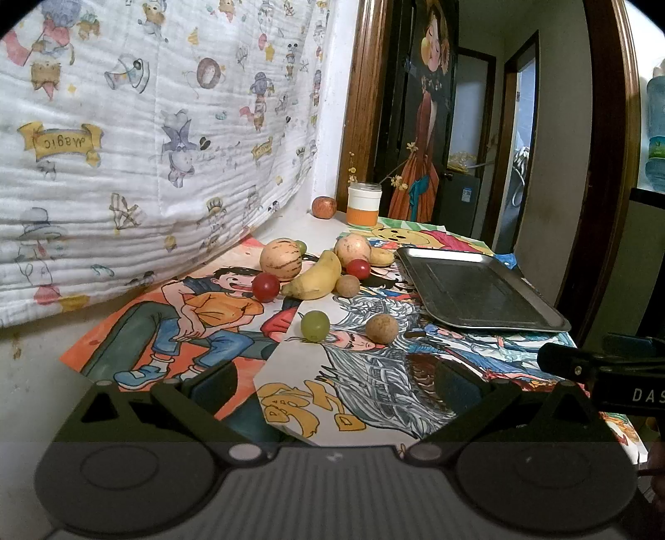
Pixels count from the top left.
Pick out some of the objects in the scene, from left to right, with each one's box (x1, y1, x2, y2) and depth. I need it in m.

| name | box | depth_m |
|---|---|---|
| red grape | [252, 272, 280, 303] | 0.313 |
| striped pepino melon | [259, 238, 302, 281] | 0.355 |
| yellow banana | [281, 250, 342, 300] | 0.339 |
| green grape | [300, 311, 330, 343] | 0.260 |
| red apple | [312, 196, 337, 219] | 0.773 |
| brown longan fruit | [335, 274, 360, 298] | 0.352 |
| red grape | [346, 259, 371, 280] | 0.411 |
| white and orange jar | [346, 183, 382, 227] | 0.722 |
| brown longan fruit | [365, 314, 399, 345] | 0.266 |
| yellow banana | [369, 247, 394, 267] | 0.464 |
| metal baking tray | [396, 248, 571, 332] | 0.427 |

